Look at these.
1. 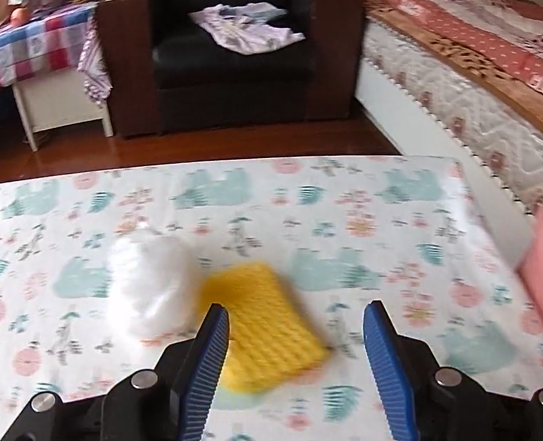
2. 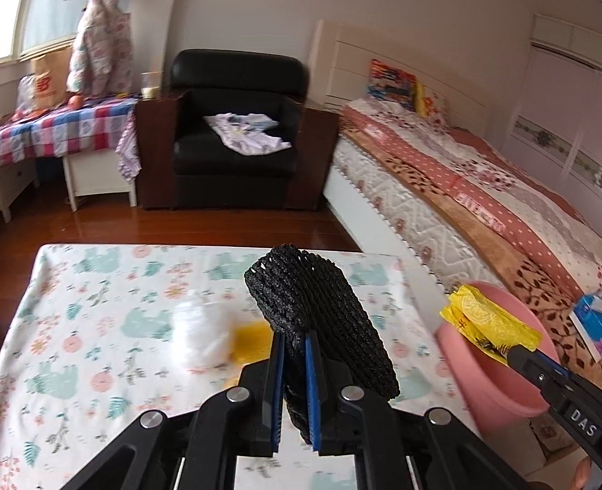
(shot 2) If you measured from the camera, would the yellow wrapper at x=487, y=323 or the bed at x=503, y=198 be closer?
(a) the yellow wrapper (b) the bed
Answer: (a)
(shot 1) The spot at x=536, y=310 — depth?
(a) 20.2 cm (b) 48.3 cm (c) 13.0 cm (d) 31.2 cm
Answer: (a)
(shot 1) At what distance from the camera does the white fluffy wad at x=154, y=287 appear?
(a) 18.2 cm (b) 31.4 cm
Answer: (a)
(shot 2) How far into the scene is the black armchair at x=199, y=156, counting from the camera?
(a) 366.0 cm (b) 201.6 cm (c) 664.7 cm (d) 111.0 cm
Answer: (d)
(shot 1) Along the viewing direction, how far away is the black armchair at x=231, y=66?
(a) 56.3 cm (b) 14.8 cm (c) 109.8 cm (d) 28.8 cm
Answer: (c)
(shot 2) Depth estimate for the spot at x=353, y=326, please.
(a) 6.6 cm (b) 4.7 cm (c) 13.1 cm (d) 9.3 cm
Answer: (c)
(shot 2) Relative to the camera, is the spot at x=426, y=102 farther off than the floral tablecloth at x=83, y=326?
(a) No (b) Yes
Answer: (b)
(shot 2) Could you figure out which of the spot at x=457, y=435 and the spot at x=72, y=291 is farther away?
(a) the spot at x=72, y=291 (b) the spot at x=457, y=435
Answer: (a)
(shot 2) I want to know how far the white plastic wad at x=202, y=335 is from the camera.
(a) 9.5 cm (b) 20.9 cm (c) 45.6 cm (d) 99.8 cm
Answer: (b)
